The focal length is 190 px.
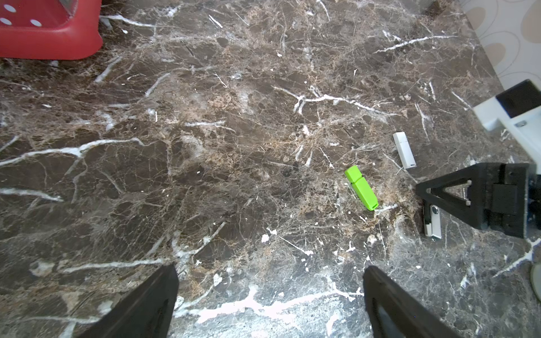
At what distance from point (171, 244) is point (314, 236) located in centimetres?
16.1

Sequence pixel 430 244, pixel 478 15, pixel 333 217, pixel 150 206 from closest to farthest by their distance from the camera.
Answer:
pixel 150 206 < pixel 333 217 < pixel 430 244 < pixel 478 15

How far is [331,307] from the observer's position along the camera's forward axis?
21.7cm

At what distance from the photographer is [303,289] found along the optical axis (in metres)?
0.214

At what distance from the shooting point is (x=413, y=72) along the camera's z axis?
367mm

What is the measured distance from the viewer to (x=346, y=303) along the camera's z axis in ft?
0.728

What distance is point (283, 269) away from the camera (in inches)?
8.43

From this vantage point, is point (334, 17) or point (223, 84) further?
point (334, 17)

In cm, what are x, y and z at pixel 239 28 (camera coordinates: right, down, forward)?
(-4.4, -20.0, 28.8)

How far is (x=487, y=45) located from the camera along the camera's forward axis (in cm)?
49.8

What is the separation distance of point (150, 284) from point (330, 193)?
220 millimetres

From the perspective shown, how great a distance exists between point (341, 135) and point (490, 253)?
0.295 meters

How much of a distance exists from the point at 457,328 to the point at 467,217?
155mm

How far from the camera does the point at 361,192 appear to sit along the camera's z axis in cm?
25.6

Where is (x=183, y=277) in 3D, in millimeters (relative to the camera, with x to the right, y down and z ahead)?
(-85, 102, 189)

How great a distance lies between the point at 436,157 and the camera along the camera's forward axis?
1.056 feet

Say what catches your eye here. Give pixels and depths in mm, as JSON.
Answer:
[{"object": "black-and-silver usb drive", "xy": [433, 223], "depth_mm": 272}]
